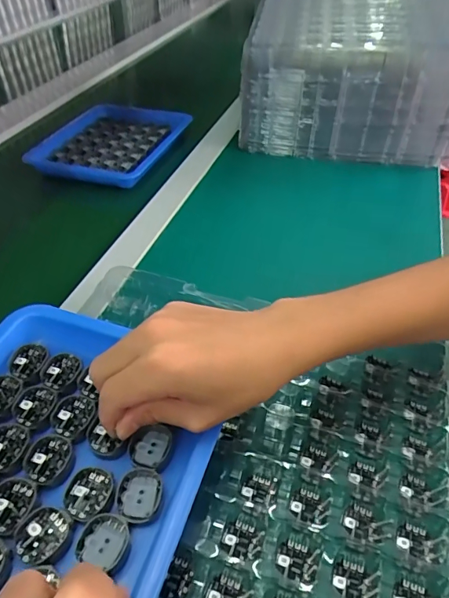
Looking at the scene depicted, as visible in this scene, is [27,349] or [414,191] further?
[414,191]

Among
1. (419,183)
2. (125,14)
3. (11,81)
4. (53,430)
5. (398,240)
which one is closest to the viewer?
(53,430)

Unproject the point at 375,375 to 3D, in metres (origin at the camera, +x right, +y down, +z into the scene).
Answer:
(0.119, 0.060, 0.344)

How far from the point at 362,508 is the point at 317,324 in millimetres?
119

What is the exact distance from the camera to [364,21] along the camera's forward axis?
2.042 ft

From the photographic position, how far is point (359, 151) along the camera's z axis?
0.621m

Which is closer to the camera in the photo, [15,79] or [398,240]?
[398,240]

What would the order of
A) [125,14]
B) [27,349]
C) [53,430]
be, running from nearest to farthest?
[53,430], [27,349], [125,14]

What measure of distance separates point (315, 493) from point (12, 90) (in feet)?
4.365

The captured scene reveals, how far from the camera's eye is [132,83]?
64.20 inches

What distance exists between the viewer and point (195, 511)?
28.2cm

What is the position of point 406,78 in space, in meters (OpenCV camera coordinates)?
(0.234, -0.285, 0.565)

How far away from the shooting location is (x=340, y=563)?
25.3cm

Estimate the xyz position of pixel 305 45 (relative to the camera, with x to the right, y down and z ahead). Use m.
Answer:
(0.109, -0.340, 0.589)

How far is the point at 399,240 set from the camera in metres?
0.742

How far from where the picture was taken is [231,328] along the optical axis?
25.4cm

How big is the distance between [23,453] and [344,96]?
56.0 centimetres

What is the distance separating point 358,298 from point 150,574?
0.191 meters

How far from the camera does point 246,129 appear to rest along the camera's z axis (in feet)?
2.057

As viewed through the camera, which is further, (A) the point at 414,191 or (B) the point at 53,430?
(A) the point at 414,191

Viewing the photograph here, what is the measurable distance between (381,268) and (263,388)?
2.077 feet

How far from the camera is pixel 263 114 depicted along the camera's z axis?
0.612m

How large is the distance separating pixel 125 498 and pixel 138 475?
0.014 m
